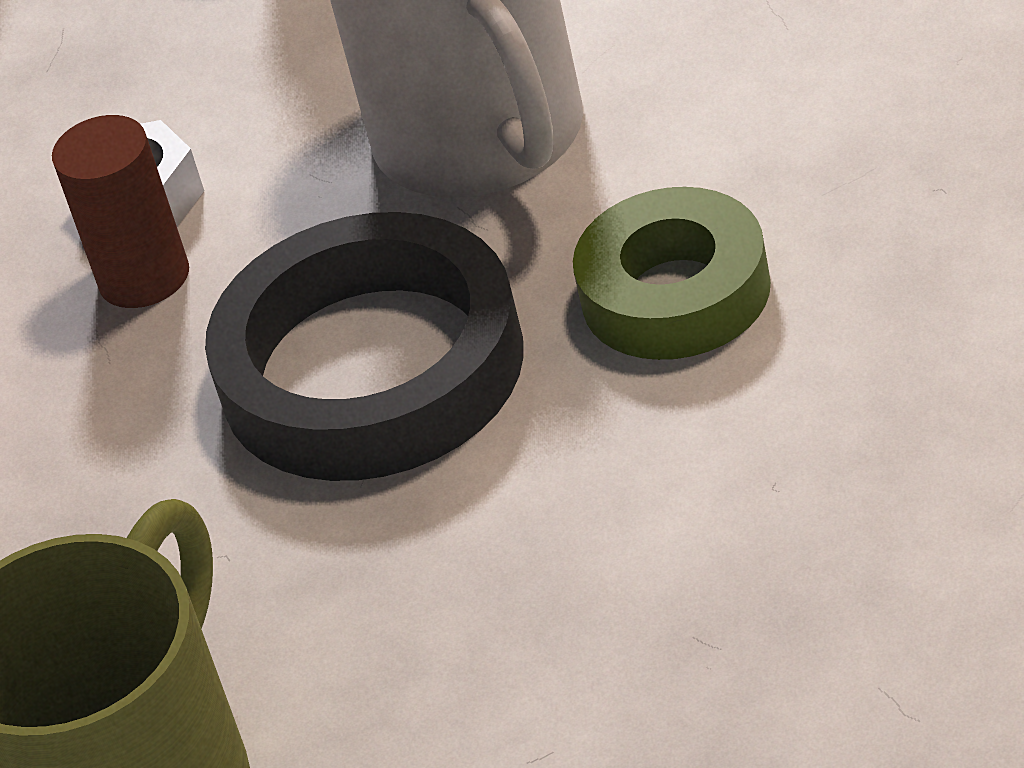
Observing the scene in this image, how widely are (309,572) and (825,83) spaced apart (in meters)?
0.27

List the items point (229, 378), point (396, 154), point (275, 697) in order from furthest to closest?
point (396, 154) > point (229, 378) > point (275, 697)

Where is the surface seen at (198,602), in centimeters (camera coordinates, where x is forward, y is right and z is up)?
(104.8, -9.6, -6.7)

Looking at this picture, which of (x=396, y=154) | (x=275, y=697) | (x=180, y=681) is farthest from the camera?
(x=396, y=154)

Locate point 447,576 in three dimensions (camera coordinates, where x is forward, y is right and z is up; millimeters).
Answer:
(1071, -20, -60)

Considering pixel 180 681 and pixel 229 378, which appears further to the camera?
pixel 229 378

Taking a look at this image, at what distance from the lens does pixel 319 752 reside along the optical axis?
1029 millimetres

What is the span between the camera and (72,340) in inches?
46.56

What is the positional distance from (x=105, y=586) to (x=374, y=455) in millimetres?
120

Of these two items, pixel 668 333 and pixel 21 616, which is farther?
pixel 668 333

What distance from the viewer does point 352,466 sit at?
3.622 ft

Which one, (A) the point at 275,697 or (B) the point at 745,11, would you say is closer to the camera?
(A) the point at 275,697

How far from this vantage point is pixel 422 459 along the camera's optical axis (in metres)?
1.11

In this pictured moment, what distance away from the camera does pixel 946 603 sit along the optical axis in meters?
1.03

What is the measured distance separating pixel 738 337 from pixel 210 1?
11.61 inches

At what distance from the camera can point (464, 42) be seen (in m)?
1.15

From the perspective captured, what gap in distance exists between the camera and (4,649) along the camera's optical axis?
1017 millimetres

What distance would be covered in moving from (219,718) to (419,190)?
0.27 m

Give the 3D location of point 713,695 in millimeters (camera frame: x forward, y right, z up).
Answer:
(1017, 60, -93)

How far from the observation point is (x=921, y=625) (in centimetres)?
102.2

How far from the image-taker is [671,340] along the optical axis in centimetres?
111.6

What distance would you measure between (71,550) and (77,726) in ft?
0.24

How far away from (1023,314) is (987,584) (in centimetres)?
11.7
